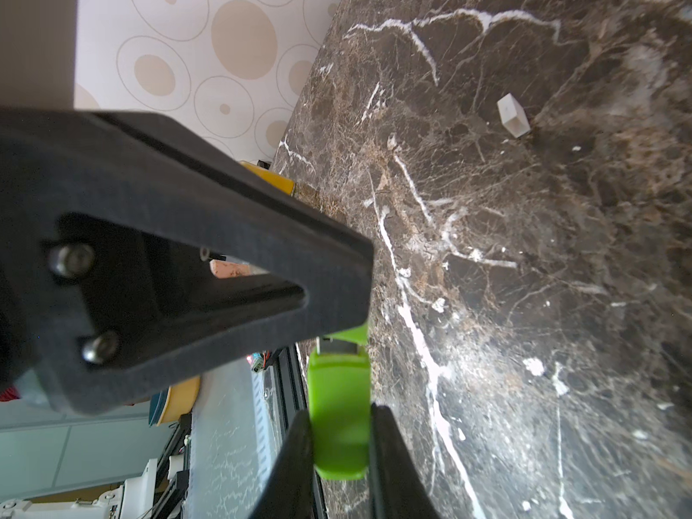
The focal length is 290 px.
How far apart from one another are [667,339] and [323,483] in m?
0.262

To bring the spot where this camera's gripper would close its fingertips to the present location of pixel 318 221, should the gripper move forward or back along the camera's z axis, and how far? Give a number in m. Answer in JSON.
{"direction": "back", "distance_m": 0.020}

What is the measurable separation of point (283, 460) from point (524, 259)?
15.0 cm

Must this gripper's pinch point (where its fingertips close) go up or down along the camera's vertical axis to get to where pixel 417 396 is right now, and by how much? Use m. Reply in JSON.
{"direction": "down", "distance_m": 0.037}

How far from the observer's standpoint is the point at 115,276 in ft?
0.223

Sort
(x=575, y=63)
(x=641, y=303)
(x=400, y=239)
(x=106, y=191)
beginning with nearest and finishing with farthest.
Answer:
1. (x=106, y=191)
2. (x=641, y=303)
3. (x=575, y=63)
4. (x=400, y=239)

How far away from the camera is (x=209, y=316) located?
81 mm

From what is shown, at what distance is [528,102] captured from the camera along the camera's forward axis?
17.3 cm

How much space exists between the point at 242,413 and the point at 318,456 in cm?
41.1

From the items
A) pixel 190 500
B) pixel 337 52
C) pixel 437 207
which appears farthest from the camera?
pixel 190 500

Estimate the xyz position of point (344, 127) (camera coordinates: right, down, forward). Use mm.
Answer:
(-3, -148, 348)

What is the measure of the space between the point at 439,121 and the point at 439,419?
199 mm

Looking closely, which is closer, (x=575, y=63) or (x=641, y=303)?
(x=641, y=303)

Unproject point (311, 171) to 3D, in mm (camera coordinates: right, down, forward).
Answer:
(-49, -113, 402)

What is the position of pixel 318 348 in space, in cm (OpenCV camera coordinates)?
(-0.8, 2.4, 8.5)

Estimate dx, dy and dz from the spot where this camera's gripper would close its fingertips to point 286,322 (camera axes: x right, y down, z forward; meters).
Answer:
(-0.014, -0.036, -0.025)

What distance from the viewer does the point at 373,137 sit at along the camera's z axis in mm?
294

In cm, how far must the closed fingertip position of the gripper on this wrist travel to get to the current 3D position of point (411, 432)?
12.6

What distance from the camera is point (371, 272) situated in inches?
2.65

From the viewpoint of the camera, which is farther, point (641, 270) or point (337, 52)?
point (337, 52)

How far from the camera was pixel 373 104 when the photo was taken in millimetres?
305

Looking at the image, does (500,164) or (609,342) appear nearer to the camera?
(609,342)

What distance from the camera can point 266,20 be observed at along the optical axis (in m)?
0.471

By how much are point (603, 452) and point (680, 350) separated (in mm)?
48

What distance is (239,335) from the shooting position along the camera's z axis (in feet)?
0.233

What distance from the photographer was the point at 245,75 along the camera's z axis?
1.673 ft

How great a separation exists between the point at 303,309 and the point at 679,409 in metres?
0.143
